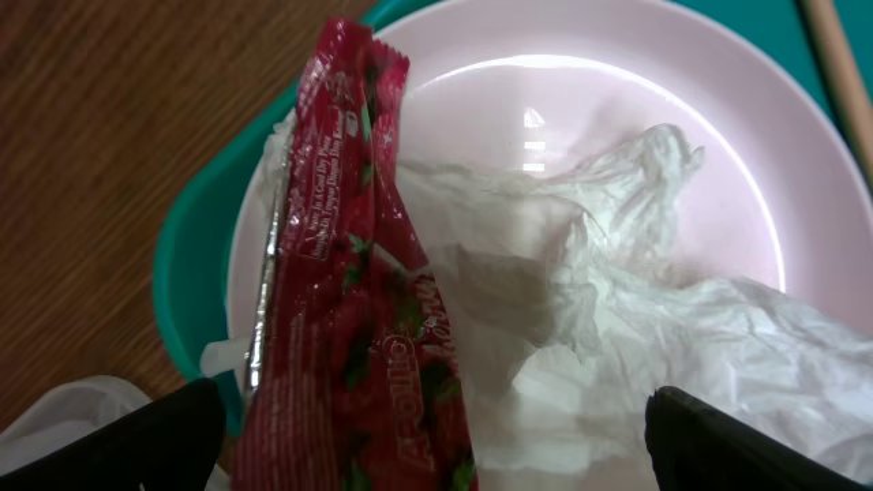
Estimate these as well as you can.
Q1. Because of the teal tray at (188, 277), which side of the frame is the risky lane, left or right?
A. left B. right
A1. A

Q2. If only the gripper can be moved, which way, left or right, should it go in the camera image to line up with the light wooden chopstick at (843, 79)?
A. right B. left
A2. A

